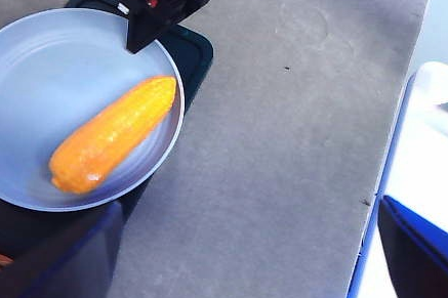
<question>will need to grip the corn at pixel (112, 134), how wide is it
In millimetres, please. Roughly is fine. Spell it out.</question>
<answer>Forty-six millimetres</answer>
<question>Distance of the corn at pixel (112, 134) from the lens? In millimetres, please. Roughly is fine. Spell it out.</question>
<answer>Four hundred two millimetres</answer>
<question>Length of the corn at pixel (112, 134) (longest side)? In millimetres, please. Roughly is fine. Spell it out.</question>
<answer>One hundred thirty-nine millimetres</answer>
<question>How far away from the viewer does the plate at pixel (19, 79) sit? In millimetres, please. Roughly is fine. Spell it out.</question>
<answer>Four hundred fifty-one millimetres</answer>
